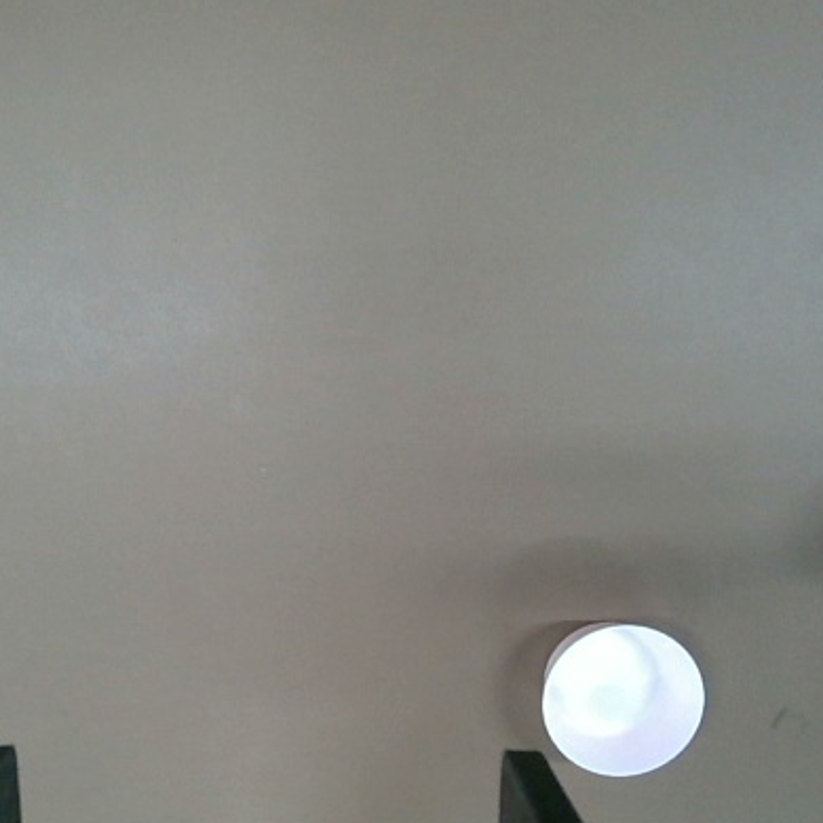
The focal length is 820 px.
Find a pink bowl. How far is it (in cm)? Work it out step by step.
Pixel: (621, 701)
Edges: (542, 688), (703, 713)
Apparent size = √((703 − 542)² + (713 − 688)²) = 163 px
Physical size ≈ 11.8 cm
Distance = focal length × physical size ÷ apparent size = 820 × 11.8 ÷ 163 = 59.4 cm
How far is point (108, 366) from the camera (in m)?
0.627
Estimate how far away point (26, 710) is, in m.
0.674
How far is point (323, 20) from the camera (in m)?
0.580
